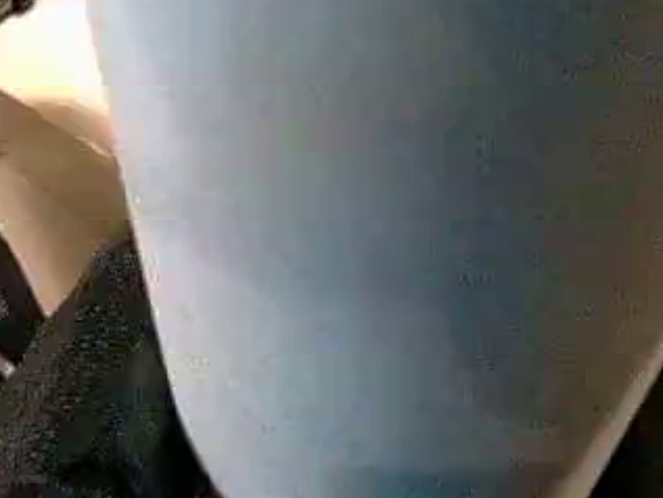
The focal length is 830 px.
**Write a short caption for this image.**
Blurry close-up of a smooth blue-grey surface

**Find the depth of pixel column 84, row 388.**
I'd say 7.5 centimetres.

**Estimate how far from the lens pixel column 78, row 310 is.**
The depth is 8.3 centimetres.

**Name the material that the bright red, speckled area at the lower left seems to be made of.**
The speckled area at the lower left is dark, nearly black, rather than bright red, and its material isn't clear.

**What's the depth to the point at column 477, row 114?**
Its depth is about 4.4 centimetres.

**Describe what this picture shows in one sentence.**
A smooth, pale blue-grey surface with a rounded lower-left edge fills most of this blurry close-up, with dark speckled material and a tan shape at the left.

